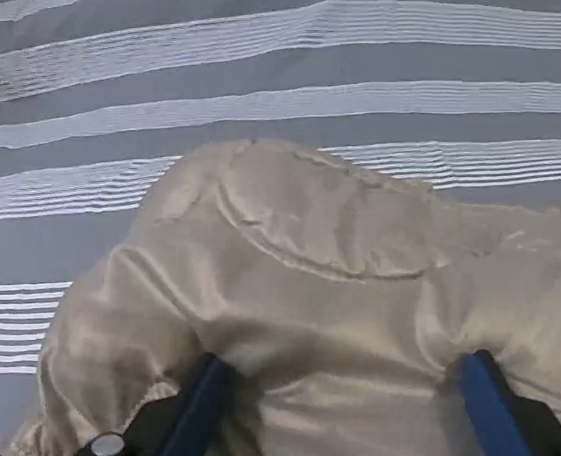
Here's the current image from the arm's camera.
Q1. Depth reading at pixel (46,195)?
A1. 42.4 centimetres

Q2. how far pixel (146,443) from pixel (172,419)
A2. 1.0 centimetres

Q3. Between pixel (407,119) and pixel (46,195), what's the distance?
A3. 41.6 centimetres

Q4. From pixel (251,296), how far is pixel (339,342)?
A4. 3.0 centimetres

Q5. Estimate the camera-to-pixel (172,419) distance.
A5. 8.9 centimetres

